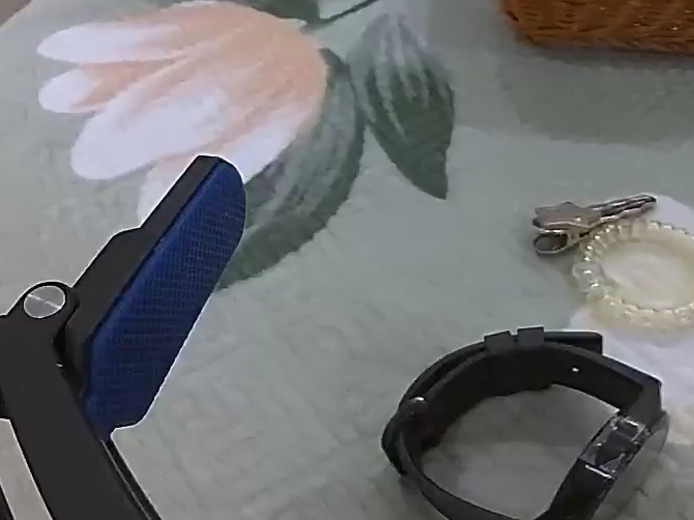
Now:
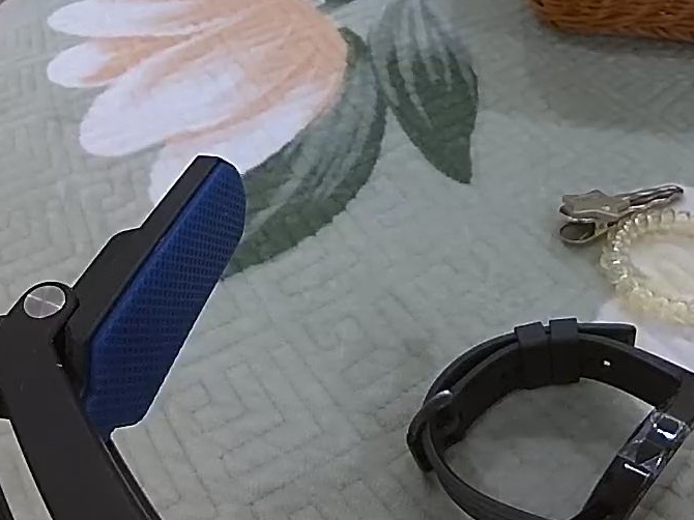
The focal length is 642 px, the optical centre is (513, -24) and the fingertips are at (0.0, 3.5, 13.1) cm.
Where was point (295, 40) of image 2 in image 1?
[277, 62]
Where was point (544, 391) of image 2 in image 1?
[517, 397]
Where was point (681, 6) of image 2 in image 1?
[654, 17]
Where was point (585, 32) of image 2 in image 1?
[561, 45]
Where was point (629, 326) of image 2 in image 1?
[595, 334]
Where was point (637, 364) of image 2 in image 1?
[602, 370]
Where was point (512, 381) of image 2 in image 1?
[484, 388]
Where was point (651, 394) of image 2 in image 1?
[617, 399]
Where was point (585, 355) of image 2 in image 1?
[554, 362]
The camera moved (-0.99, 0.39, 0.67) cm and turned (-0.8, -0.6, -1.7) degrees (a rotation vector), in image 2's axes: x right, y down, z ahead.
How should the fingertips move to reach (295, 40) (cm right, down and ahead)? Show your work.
Same point in image 1: (277, 62)
Lens distortion: too large to triangulate
Depth ≈ 29.5 cm
Right of the camera ≈ -10.5 cm
Down from the camera ≈ 3.1 cm
Offset = (right, down, depth) − fingertips = (-10.5, 3.1, 29.5) − (0.0, 3.5, 13.1) = (-10.5, -0.4, 16.4) cm
Between the fingers? no
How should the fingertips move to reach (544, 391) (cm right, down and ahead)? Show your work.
Same point in image 1: (517, 397)
Lens distortion: too large to triangulate
Depth ≈ 15.6 cm
Right of the camera ≈ 0.9 cm
Down from the camera ≈ 11.9 cm
Offset = (right, down, depth) − fingertips = (0.9, 11.9, 15.6) − (0.0, 3.5, 13.1) = (0.9, 8.4, 2.5) cm
Between the fingers? no
